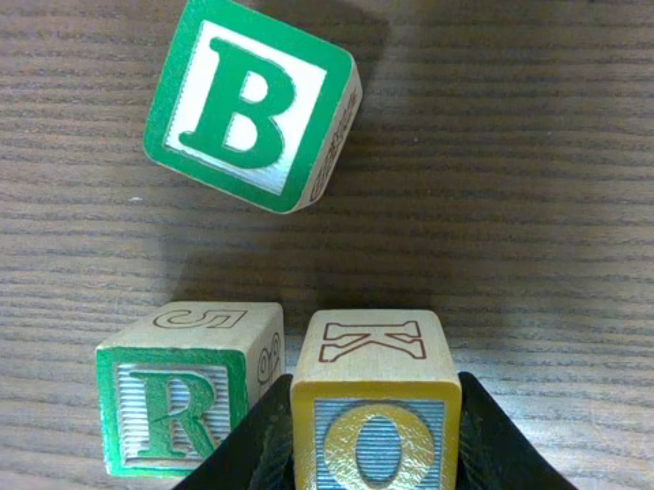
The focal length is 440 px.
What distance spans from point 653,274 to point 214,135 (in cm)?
10.4

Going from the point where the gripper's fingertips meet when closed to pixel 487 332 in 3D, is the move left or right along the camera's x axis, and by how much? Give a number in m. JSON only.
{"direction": "right", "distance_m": 0.033}

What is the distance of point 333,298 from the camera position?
0.112 m

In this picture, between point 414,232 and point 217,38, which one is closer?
point 217,38

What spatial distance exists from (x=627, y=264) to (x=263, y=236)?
8.9 centimetres

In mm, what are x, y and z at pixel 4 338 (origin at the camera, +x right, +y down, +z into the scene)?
(-86, 25, 126)

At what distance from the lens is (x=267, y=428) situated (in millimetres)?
78

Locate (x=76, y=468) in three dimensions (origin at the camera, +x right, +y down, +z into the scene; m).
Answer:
(-0.070, 0.063, 0.130)

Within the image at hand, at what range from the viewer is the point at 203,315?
10.5cm

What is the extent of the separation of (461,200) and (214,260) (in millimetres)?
63

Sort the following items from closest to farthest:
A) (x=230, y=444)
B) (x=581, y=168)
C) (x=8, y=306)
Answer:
(x=230, y=444) < (x=581, y=168) < (x=8, y=306)

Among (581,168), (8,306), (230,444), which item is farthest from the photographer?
(8,306)

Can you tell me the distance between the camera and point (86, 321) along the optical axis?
122mm

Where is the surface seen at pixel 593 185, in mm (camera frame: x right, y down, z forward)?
(63, -14, 99)

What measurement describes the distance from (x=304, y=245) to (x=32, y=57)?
79 mm

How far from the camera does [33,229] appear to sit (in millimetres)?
119

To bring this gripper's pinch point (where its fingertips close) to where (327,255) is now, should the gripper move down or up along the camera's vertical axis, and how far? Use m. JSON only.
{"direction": "up", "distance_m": 0.031}

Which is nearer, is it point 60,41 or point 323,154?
point 323,154

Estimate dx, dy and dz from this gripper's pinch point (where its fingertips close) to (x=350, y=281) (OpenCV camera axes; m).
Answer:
(-0.001, -0.025, 0.016)

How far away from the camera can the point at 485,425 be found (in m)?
0.072

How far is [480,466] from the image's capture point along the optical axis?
72 mm

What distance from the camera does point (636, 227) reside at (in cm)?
9.9

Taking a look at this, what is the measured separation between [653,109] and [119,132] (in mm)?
126

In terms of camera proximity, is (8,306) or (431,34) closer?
(431,34)

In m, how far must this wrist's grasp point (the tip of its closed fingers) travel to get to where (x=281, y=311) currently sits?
0.031

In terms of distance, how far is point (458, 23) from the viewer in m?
0.097

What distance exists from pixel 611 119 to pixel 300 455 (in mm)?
98
